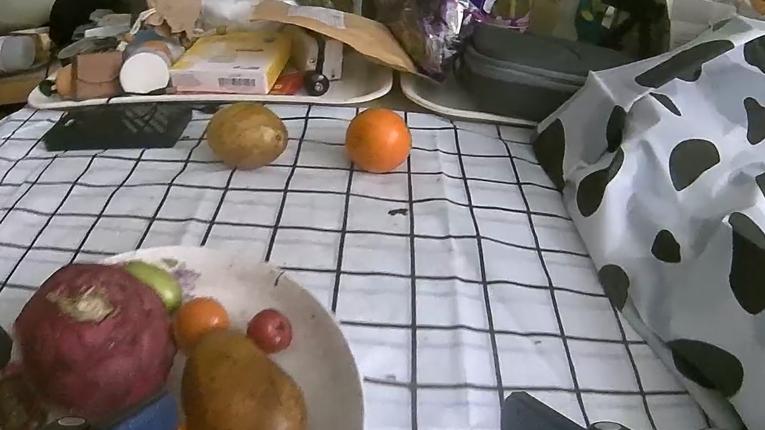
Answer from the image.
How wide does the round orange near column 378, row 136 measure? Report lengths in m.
I'd put it at 0.050 metres.
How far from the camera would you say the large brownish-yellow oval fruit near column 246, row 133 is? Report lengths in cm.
Its depth is about 35.9 centimetres.
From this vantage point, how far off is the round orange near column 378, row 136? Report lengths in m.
Looks like 0.363 metres.
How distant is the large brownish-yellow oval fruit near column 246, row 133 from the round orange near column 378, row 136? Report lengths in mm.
They're about 100 millimetres apart.
